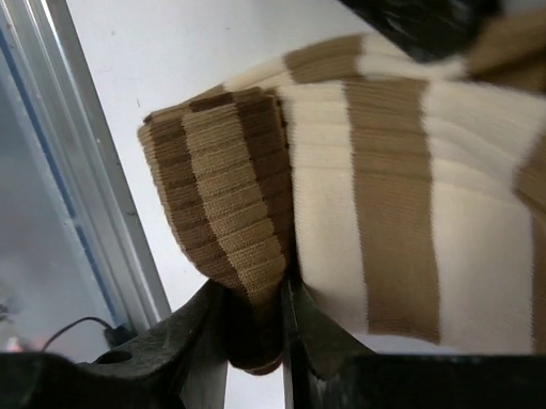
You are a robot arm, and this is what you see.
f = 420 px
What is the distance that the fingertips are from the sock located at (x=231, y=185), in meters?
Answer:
Looks like 0.044 m.
